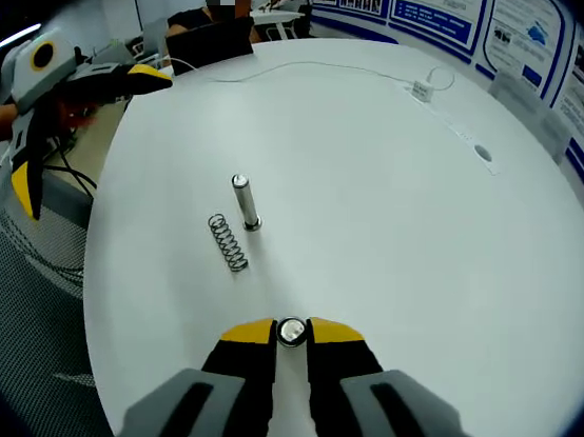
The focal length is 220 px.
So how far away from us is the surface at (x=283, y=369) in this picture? roughly 0.129 meters
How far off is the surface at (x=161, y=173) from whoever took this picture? roughly 0.231 meters
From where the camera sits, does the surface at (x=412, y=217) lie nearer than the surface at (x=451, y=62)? yes
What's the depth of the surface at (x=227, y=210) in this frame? roughly 0.201 meters
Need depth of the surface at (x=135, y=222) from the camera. roughly 0.194 meters
